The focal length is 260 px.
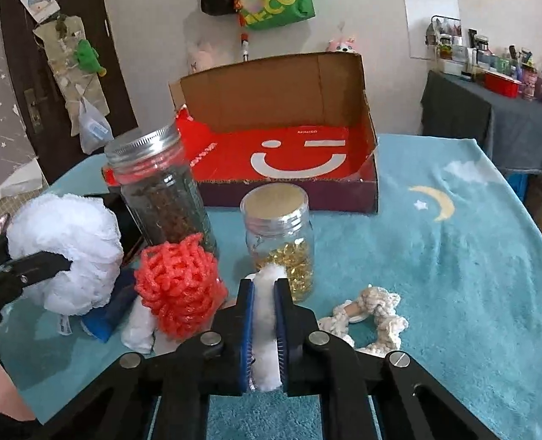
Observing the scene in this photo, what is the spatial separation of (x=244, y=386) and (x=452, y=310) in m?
0.16

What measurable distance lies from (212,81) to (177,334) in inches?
18.25

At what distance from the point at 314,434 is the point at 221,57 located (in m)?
1.52

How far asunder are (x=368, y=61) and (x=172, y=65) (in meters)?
1.11

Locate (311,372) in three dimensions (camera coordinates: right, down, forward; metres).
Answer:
(0.013, 0.046, 0.068)

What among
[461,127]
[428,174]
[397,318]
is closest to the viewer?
[397,318]

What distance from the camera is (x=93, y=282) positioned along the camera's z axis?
0.458 ft

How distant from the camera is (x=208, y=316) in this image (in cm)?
14.1

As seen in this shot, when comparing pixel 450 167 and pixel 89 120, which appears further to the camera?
pixel 89 120

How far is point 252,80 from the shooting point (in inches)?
17.02

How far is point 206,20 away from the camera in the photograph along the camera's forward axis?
108.1 cm

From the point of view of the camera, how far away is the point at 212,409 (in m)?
0.12

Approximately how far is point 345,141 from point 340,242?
230 mm

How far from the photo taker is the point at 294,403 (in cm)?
12.4

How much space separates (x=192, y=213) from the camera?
0.19 metres

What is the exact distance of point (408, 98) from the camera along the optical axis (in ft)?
3.55

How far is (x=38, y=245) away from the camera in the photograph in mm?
113

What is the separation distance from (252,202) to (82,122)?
1.49 m

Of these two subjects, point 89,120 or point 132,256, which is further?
point 89,120

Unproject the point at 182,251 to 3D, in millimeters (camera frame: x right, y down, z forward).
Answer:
(-51, 18, 144)

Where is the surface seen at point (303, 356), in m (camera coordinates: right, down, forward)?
(0.011, 0.043, 0.074)

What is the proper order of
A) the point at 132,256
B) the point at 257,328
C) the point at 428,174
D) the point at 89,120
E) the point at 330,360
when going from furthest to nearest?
the point at 89,120 > the point at 428,174 > the point at 132,256 > the point at 257,328 > the point at 330,360
